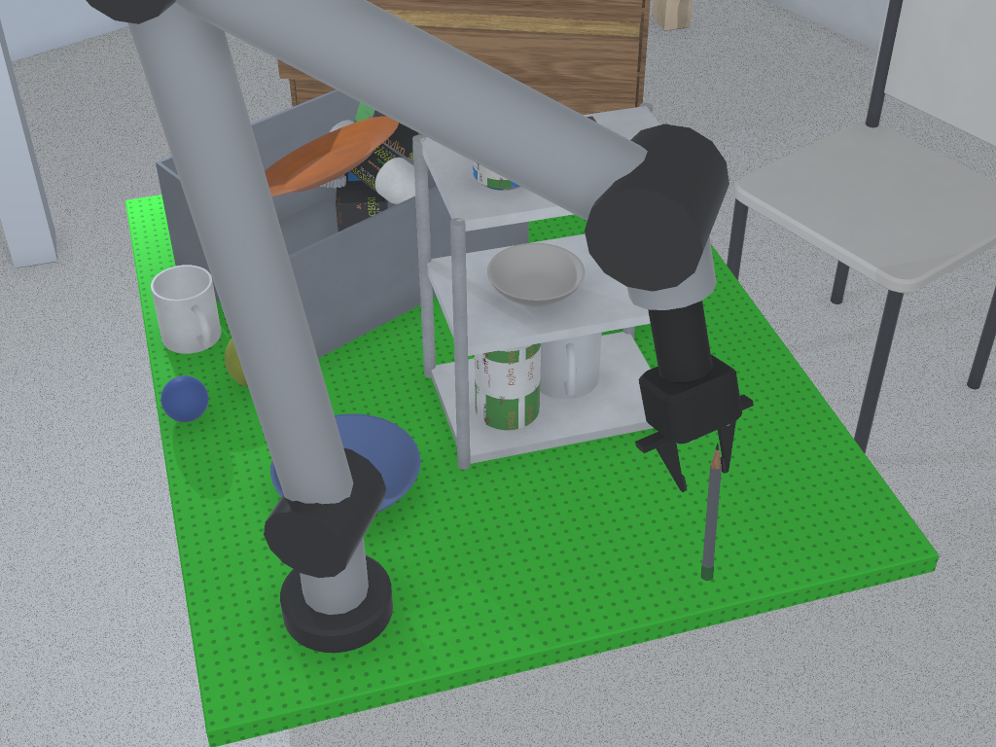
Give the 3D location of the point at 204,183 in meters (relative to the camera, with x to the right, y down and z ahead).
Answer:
(-0.231, -0.150, 1.052)

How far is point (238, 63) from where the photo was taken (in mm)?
3979

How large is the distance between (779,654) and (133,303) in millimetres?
1662

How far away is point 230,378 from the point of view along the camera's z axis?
1697 mm

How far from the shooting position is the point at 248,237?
3.563 ft

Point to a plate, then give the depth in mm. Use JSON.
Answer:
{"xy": [329, 156], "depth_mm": 1840}

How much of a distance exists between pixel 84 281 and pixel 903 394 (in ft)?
6.157

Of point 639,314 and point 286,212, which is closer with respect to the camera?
point 639,314

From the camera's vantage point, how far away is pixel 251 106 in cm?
378.1

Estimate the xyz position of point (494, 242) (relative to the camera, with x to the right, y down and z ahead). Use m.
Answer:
(-0.005, -0.182, 1.859)

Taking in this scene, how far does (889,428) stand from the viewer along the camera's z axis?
2.749 m

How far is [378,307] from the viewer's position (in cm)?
176.0

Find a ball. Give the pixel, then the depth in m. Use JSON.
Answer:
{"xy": [184, 399], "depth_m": 1.597}

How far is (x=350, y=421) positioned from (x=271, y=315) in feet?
1.548

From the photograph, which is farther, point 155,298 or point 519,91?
point 155,298

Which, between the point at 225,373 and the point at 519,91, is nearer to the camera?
the point at 519,91

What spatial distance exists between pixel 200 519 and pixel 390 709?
2.726 feet

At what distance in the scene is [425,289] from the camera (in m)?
1.608

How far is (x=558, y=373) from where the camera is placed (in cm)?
162.1
